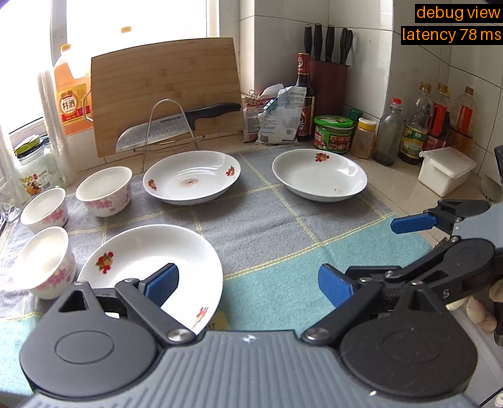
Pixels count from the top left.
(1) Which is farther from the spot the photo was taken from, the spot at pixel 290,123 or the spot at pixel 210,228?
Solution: the spot at pixel 290,123
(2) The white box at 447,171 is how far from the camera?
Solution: 14.6 inches
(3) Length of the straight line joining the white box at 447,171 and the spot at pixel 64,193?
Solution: 30.4 inches
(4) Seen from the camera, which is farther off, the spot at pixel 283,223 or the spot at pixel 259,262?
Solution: the spot at pixel 283,223
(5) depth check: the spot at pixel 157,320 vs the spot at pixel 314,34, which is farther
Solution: the spot at pixel 314,34
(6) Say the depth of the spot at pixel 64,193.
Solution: 13.0 inches
